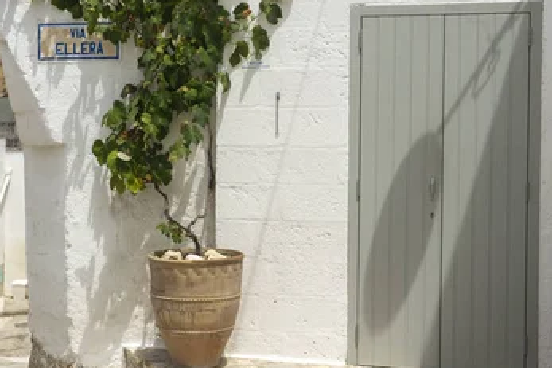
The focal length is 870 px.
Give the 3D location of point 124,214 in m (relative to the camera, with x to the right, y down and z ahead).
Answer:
(-0.88, 0.18, 5.07)

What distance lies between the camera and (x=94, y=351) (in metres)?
5.14

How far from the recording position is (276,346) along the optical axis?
494 centimetres

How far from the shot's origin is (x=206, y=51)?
476cm

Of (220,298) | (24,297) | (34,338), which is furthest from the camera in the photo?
(24,297)

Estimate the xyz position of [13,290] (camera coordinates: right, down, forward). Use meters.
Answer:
(-5.22, 2.12, 17.26)

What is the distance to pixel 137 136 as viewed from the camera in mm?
4849

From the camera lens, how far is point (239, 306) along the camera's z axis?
487 centimetres

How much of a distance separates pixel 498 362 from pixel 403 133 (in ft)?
4.24

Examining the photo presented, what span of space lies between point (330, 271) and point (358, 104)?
36.4 inches

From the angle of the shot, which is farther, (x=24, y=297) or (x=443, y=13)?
(x=24, y=297)

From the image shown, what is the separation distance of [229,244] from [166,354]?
0.71 metres

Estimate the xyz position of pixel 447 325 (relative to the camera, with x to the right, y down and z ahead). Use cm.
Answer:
(91, 75, 476)

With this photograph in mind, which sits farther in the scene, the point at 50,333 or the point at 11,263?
the point at 11,263

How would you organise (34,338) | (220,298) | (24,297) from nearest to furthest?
(220,298) < (34,338) < (24,297)

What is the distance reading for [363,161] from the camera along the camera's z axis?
477 centimetres

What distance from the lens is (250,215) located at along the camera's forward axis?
491cm

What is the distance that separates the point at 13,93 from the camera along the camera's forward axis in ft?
17.1

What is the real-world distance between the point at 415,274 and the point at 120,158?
1.73 metres

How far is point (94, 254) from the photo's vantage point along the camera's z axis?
5.09 m

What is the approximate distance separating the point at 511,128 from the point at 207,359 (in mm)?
1992

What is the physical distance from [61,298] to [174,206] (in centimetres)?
89
